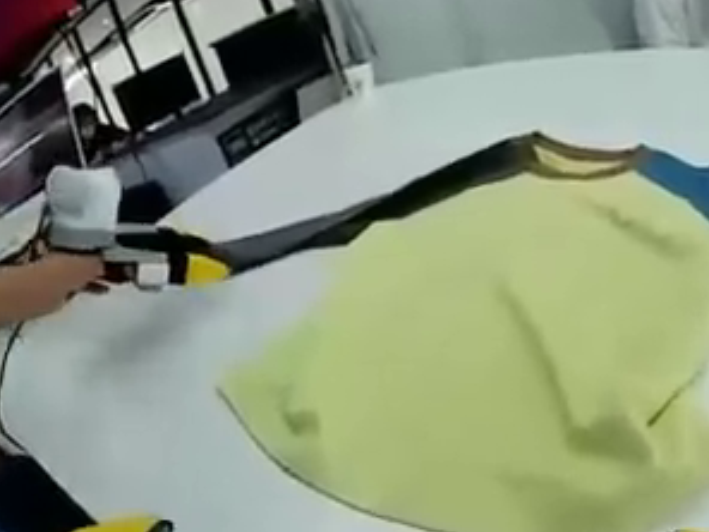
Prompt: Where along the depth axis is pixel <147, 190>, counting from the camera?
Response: 280.7 cm.

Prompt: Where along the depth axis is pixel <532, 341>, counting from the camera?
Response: 29.3 cm.

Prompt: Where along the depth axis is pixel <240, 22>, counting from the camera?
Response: 386.6 cm.

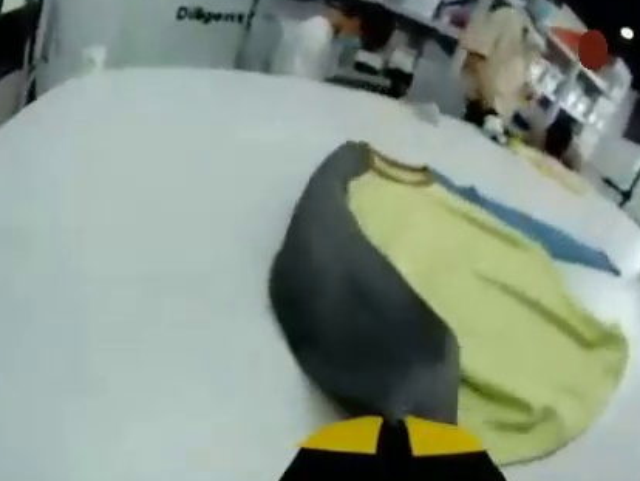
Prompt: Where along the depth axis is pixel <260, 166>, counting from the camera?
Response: 39.6 cm.

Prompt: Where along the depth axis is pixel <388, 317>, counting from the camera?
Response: 16.5 cm.

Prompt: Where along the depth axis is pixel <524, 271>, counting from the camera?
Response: 33.6 cm.

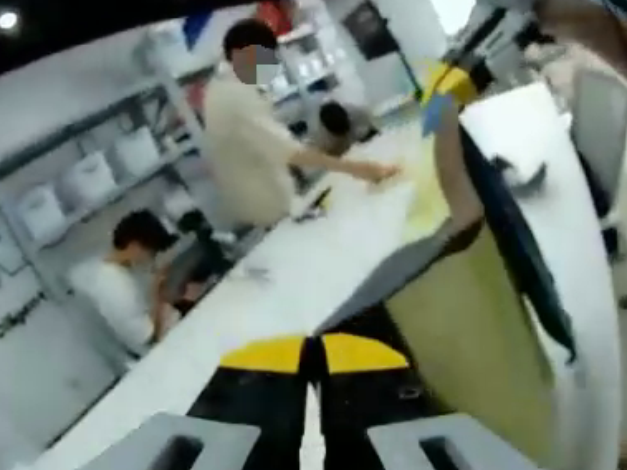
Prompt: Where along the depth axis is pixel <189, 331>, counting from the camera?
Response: 75.7 cm.

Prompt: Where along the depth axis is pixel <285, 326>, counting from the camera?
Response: 65.6 cm.

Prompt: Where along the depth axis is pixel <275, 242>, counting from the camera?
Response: 98.4 cm.

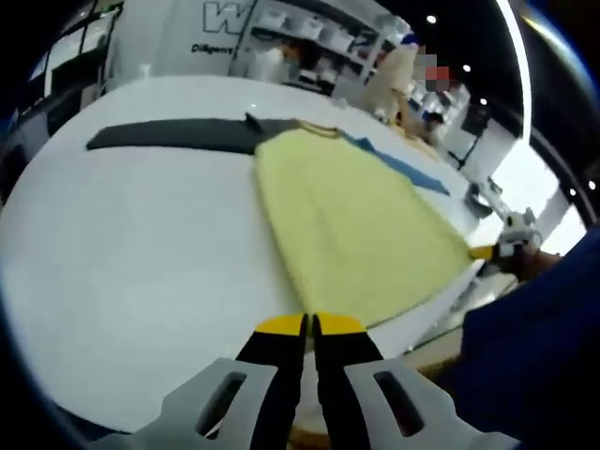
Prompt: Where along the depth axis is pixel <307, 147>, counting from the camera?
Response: 34.4 cm.

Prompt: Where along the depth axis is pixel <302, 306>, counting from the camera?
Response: 15.2 cm.

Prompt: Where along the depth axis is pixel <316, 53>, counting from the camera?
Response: 106.2 cm.

